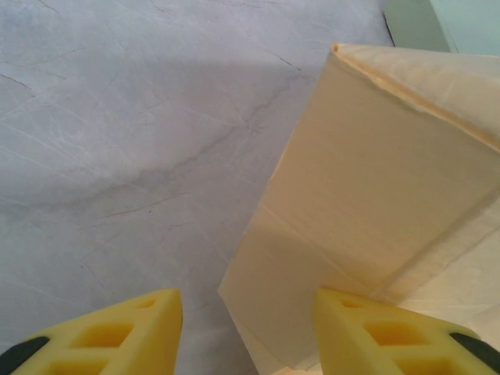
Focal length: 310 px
[request] Where does the pale green box near (x=464, y=26) sit laterally compared with the fingertips?
[reply] right 6.8 inches
[request] Would a 20 inches advance of the TCP along its approach vector fall short of the pale green box near (x=464, y=26)? Yes or no?
[reply] no
